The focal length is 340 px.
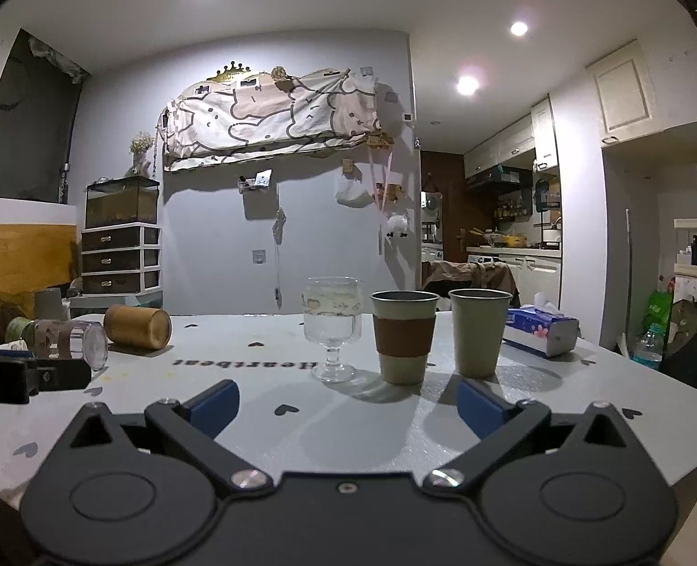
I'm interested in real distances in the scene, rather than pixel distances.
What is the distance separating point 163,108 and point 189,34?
1.337 feet

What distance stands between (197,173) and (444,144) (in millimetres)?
2580

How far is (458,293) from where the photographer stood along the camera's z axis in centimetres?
43.6

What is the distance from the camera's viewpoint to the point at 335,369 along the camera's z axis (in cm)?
44.1

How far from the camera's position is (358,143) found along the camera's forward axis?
1.312m

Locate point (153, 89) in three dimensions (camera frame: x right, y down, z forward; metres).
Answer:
(-0.962, -0.974, 1.261)

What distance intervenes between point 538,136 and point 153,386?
8.203ft

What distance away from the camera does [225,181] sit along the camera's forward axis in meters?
1.335

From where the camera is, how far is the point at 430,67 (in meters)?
1.640

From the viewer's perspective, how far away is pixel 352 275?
140.3cm

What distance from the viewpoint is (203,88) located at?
1.270 meters

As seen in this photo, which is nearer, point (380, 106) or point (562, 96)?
point (380, 106)

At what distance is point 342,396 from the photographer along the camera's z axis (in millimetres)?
357

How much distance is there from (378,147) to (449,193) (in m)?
2.387

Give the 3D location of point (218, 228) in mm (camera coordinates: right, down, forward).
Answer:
(-554, -239, 1357)

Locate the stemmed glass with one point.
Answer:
(333, 329)

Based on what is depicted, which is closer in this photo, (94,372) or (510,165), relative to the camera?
(94,372)

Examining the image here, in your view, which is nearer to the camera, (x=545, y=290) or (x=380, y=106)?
(x=380, y=106)
